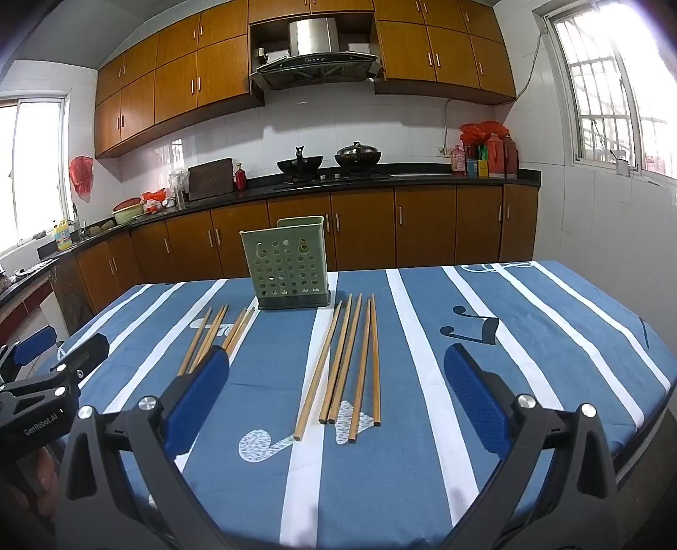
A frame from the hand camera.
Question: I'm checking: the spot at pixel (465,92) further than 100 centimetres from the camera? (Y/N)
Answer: Y

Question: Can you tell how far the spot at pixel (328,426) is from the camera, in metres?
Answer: 0.225 metres

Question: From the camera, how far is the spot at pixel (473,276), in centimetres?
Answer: 50.8 centimetres

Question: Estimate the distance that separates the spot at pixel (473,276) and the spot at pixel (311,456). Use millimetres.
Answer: 476 millimetres

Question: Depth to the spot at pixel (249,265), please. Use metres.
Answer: 0.420 metres

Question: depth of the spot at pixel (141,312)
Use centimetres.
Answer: 45.9 centimetres

